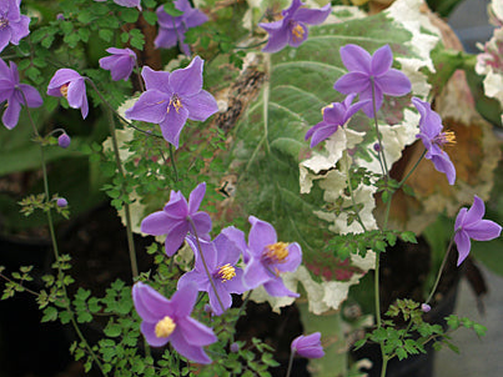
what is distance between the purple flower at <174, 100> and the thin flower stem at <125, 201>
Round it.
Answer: 6 centimetres
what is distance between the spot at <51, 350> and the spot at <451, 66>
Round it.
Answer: 40 centimetres
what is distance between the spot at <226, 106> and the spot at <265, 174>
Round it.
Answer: 4 centimetres
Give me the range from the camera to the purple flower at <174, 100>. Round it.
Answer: 47 centimetres
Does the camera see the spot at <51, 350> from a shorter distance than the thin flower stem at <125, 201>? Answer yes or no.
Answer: no
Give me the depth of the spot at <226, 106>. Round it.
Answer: 60 centimetres
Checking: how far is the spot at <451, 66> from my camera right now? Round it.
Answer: 63 centimetres
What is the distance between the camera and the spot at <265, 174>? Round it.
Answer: 57 centimetres
